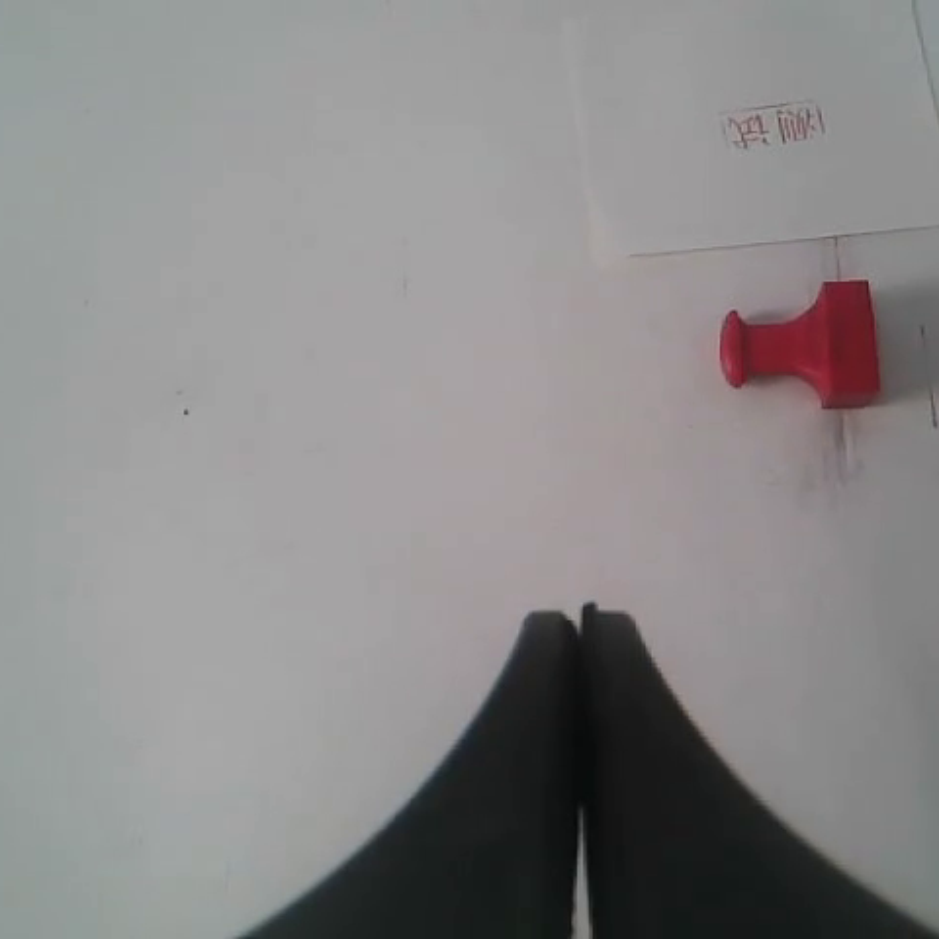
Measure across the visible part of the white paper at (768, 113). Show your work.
True span ≈ 14.1 cm
Endpoints: (580, 132), (932, 98)
Apparent span = √((932 − 580)² + (132 − 98)²) = 354 px
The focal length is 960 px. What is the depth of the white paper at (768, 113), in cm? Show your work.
Depth = focal length × true span / apparent span = 960 × 14.1 / 354 = 38.2 cm
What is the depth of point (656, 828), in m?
0.07
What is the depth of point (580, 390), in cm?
35.0
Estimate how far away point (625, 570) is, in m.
0.33
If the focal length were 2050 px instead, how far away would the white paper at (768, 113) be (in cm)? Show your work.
Depth = focal length × true span / apparent span = 2050 × 14.1 / 354 = 81.7 cm
